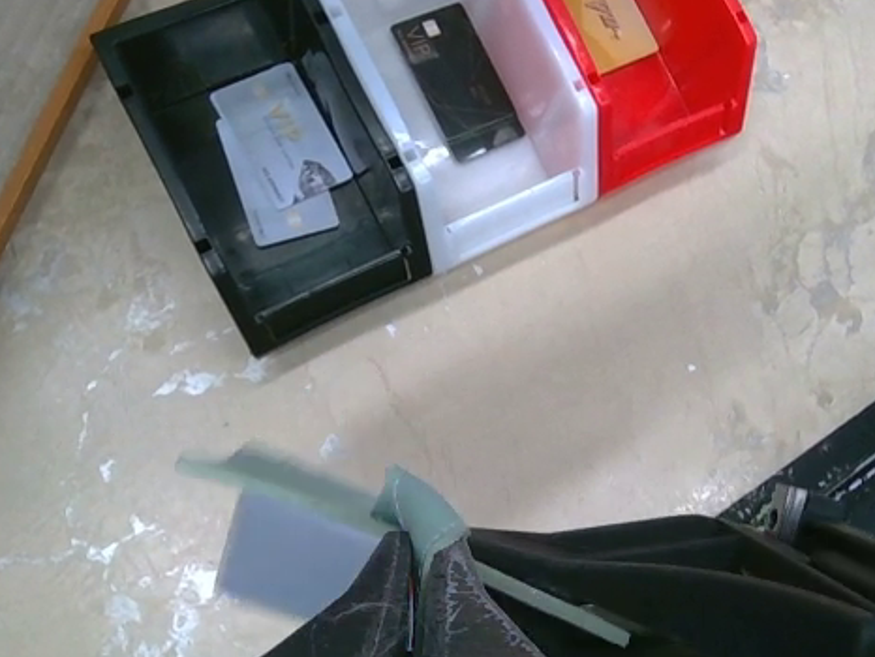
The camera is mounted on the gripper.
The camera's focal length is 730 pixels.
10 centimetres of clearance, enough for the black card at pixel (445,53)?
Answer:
Yep.
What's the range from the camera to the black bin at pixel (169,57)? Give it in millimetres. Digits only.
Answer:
407
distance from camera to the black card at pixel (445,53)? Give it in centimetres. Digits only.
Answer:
48.6
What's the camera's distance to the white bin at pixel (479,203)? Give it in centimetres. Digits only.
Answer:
48.7
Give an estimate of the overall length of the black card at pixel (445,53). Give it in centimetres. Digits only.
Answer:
9.9
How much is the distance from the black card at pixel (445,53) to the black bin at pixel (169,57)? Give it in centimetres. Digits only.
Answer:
17.7
